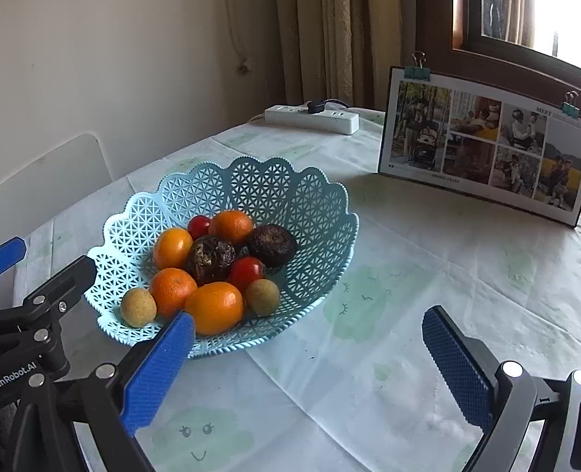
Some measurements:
In the actual world, the spot at pixel [149, 112] is how far from the spot at pixel [474, 301]?
A: 106.2in B: 47.1in C: 70.7in D: 31.4in
D: 31.4in
the spot at pixel [326, 451] further from lens than the spot at pixel [261, 346]
A: Yes B: No
B: No
Which is closer: the spot at pixel [145, 210], the spot at pixel [222, 378]?
A: the spot at pixel [145, 210] B: the spot at pixel [222, 378]
B: the spot at pixel [222, 378]
Could you estimate how far the spot at pixel [117, 377] is from the camera?
A: 0.5in B: 2.5in C: 1.5in D: 0.9in
B: 2.5in
